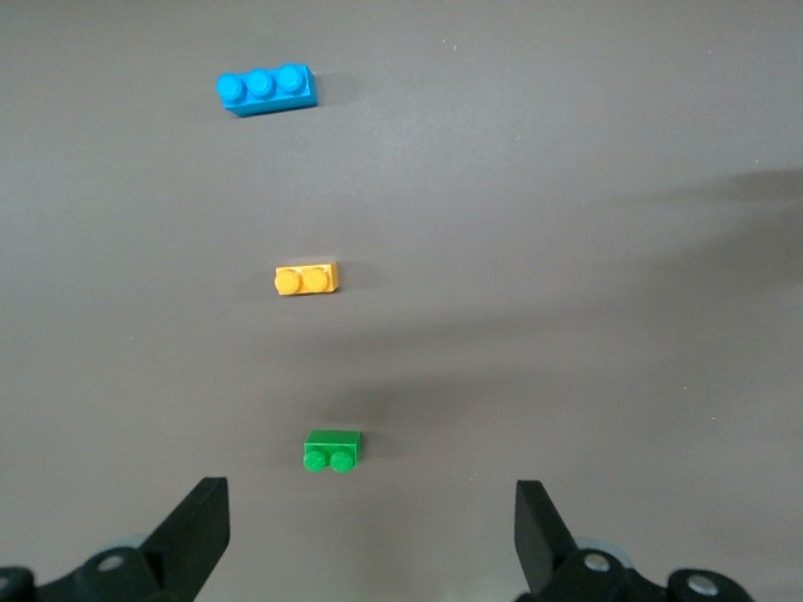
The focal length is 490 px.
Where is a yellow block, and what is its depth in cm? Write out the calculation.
Pixel: (294, 279)
Edges: (275, 281), (337, 277)
Span in pixels = sqrt((337 - 275)^2 + (281 - 277)^2) = 62 px
Real span: about 6.8 cm
Distance = focal length * real span / span in pixels = 490 * 6.8 / 62 = 53.7 cm
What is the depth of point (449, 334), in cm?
58.6
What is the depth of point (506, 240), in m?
0.564
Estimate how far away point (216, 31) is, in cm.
53.1
